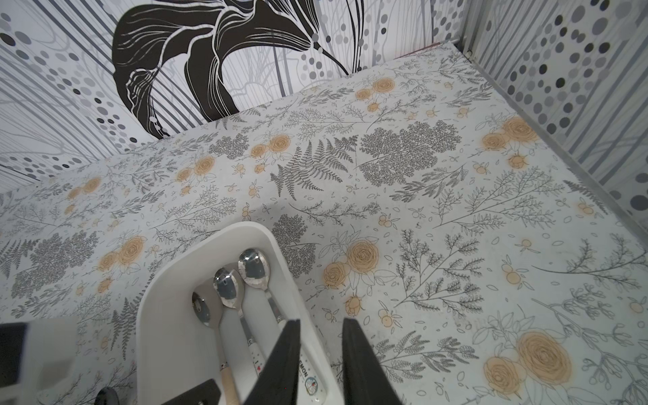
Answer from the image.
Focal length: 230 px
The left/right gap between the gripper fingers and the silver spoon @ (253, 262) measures 8.7 cm to the left.
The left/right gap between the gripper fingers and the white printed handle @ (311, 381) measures 1.1 cm to the left.
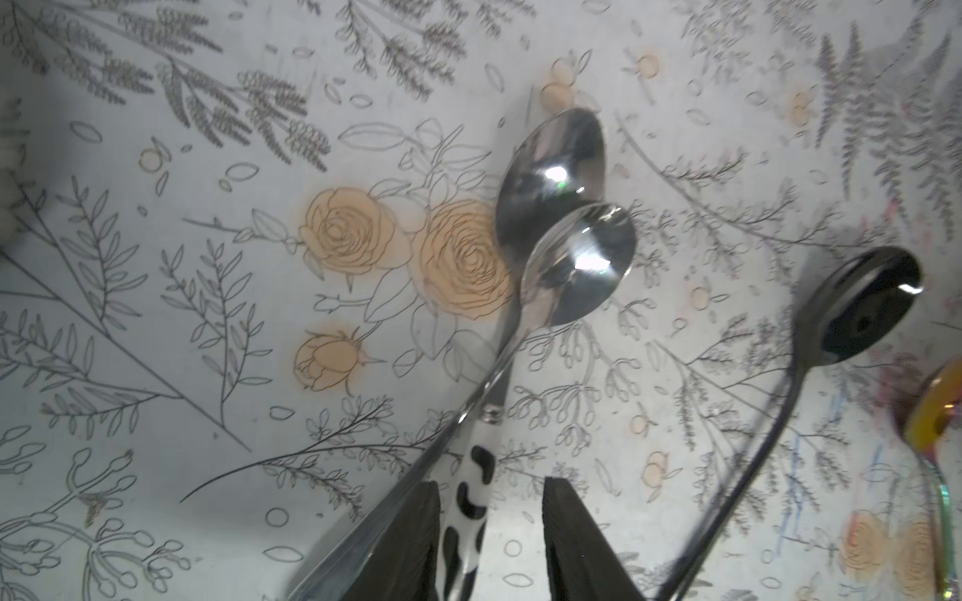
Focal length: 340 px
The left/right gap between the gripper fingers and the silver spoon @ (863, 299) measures 15.0 cm to the right.
